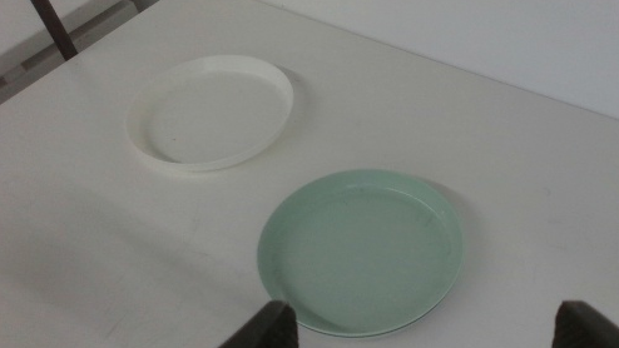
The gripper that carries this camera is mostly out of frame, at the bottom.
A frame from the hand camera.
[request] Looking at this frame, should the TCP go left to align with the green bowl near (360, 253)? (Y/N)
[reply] Y.
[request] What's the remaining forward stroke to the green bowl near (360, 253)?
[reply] 36.5 centimetres.
